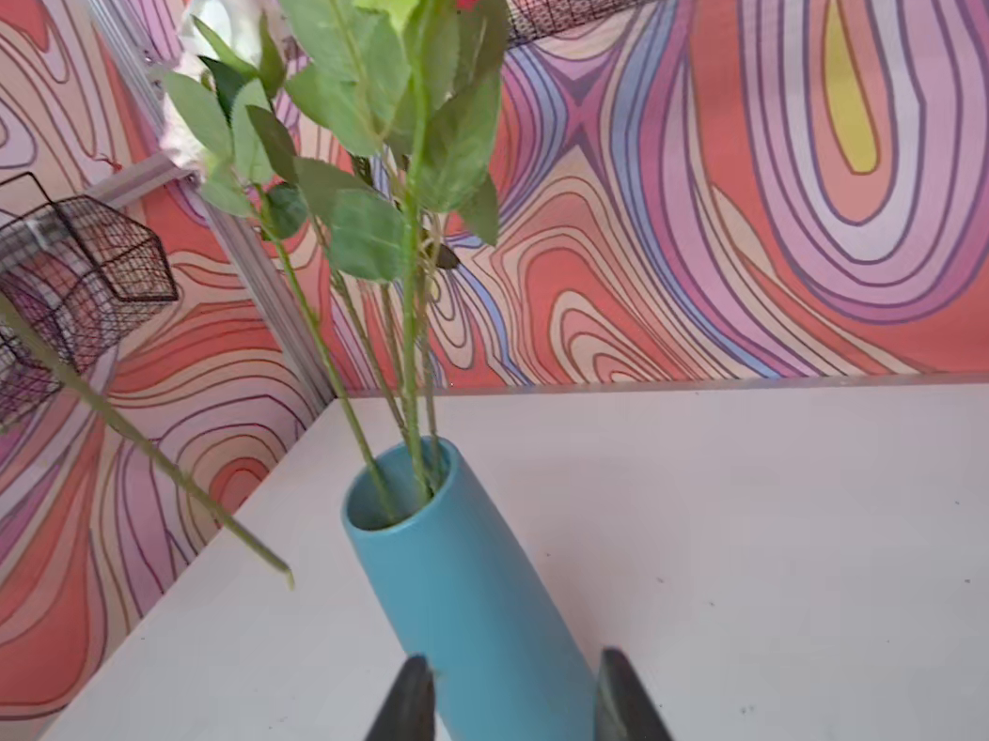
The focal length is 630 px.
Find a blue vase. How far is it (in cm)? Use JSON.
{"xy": [477, 643], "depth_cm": 33.6}
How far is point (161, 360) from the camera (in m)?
0.799
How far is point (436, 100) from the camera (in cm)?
24.4
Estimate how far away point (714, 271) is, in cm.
62.8
